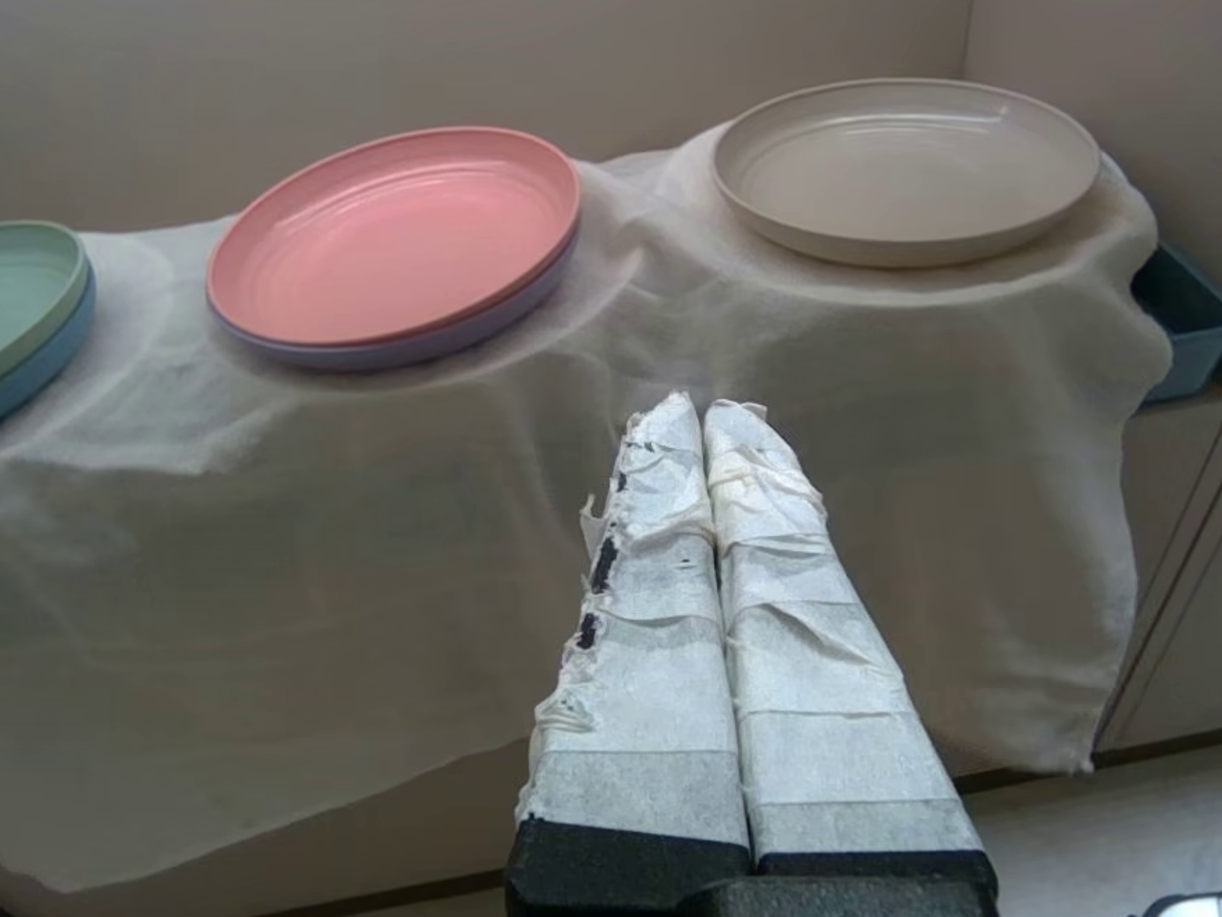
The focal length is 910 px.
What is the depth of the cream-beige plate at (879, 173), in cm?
46.8
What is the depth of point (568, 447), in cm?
42.8
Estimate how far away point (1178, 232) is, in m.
0.48
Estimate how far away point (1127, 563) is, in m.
0.47
